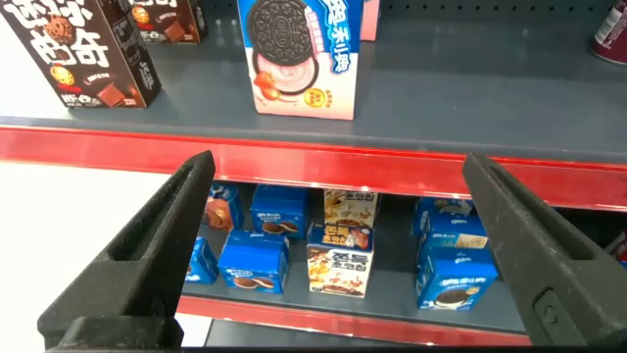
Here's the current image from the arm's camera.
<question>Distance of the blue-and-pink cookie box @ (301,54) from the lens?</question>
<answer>270 mm</answer>
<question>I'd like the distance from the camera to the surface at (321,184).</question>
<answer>304 mm</answer>
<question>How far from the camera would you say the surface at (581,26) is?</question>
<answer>435 mm</answer>
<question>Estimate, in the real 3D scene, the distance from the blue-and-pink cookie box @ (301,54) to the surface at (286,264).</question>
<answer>442 mm</answer>
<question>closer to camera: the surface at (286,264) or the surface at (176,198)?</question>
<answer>the surface at (176,198)</answer>
